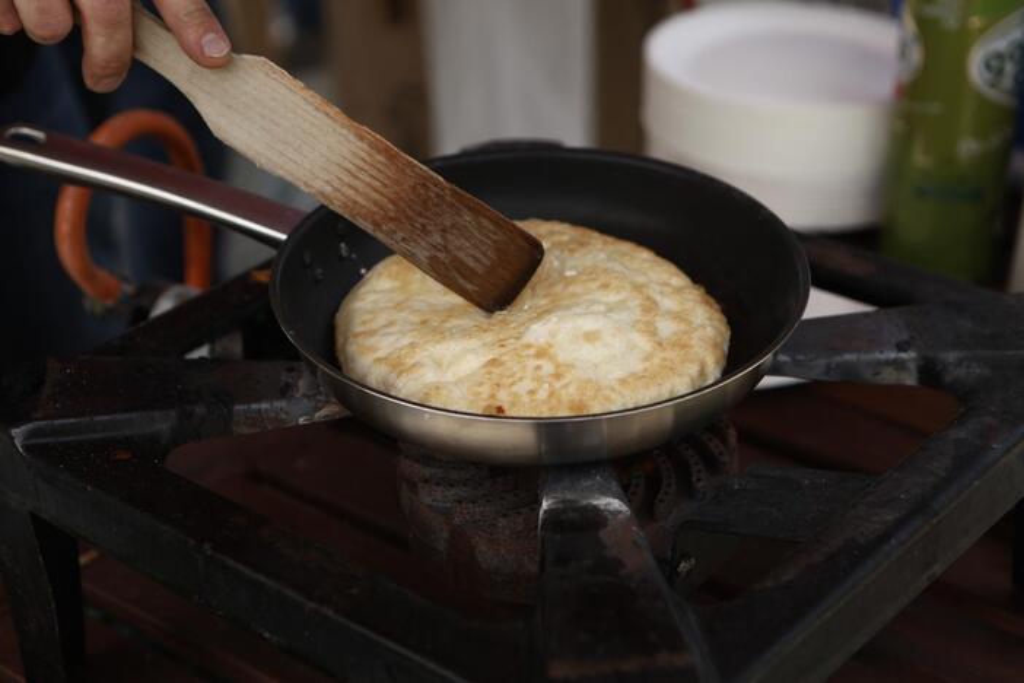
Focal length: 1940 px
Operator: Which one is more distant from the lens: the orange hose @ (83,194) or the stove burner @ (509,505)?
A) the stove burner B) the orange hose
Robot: B
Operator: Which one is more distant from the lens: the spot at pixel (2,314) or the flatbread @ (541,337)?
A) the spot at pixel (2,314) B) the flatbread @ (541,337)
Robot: A
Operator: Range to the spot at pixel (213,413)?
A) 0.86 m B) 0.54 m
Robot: A
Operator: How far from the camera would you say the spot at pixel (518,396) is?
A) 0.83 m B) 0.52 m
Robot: A
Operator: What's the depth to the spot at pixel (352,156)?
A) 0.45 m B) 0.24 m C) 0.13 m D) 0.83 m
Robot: D
